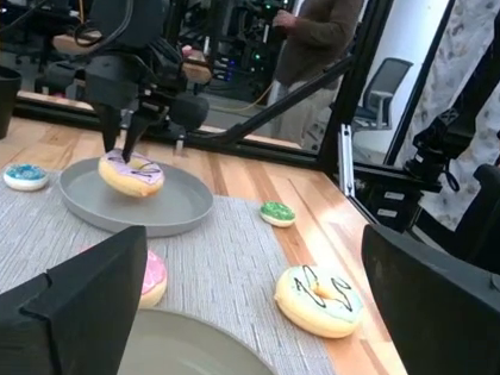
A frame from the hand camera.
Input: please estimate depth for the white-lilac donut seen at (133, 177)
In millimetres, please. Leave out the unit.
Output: 454
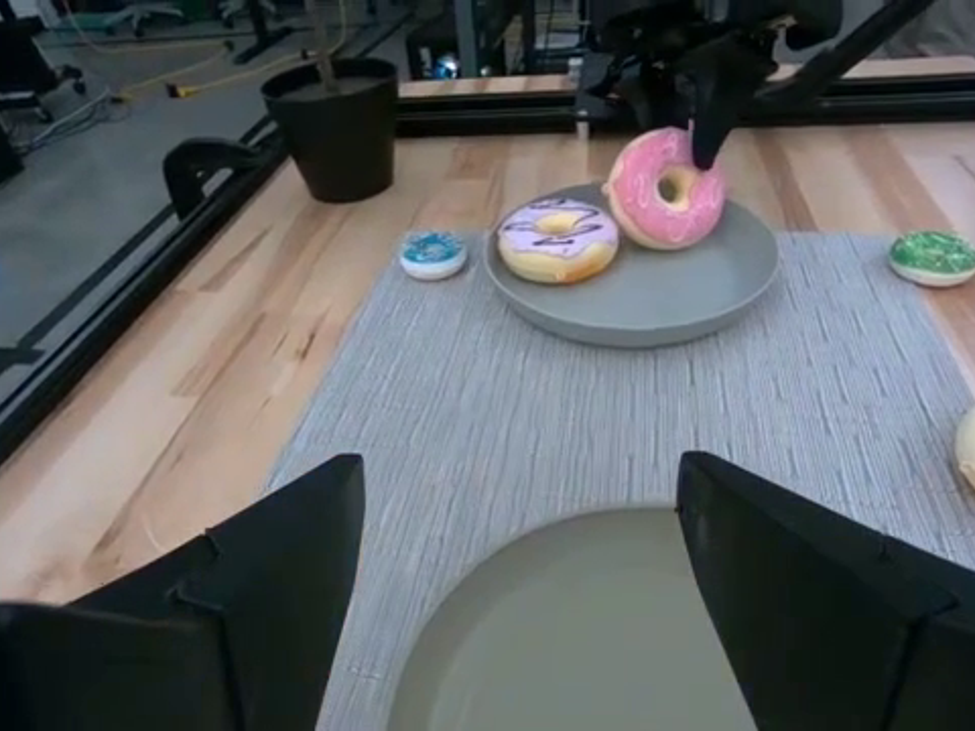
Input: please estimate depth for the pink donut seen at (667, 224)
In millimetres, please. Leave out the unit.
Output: 447
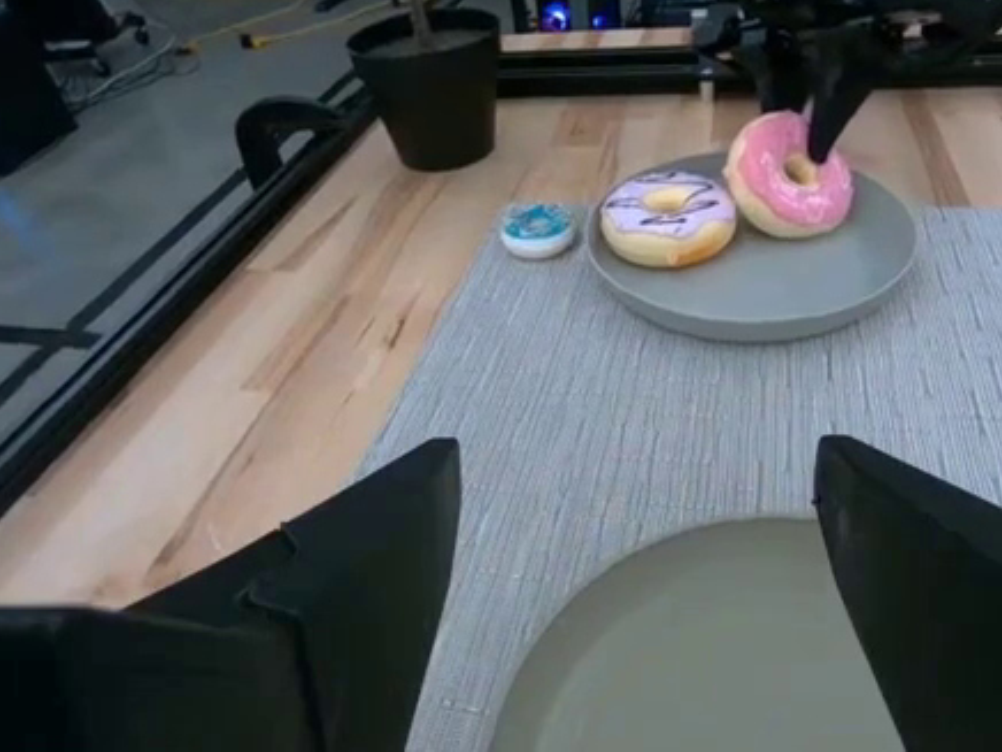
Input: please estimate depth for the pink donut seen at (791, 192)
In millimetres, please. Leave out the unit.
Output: 452
